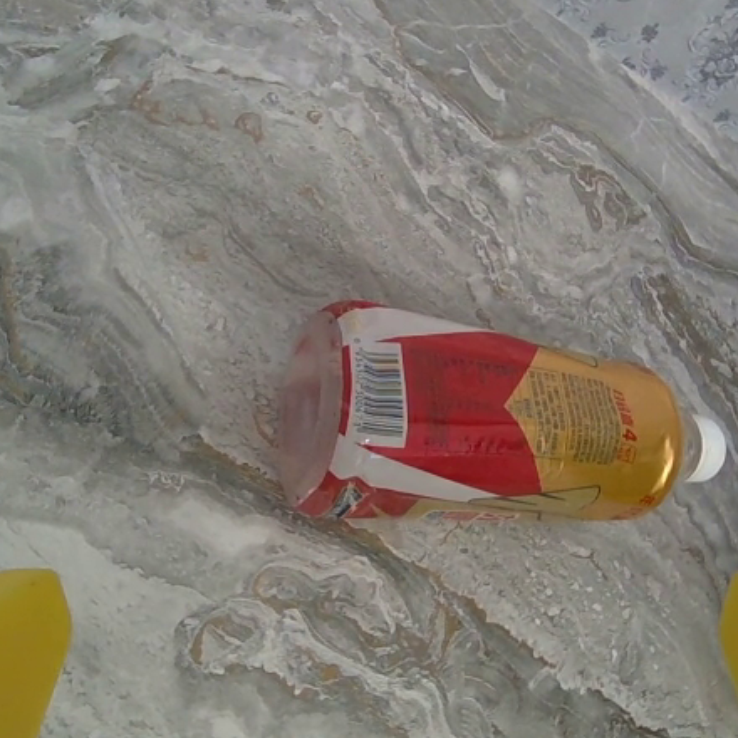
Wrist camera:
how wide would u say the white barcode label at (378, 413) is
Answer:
16 millimetres
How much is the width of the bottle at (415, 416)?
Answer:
64 millimetres
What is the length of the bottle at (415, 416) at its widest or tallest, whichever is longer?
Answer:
148 millimetres
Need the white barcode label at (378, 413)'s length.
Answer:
32 millimetres
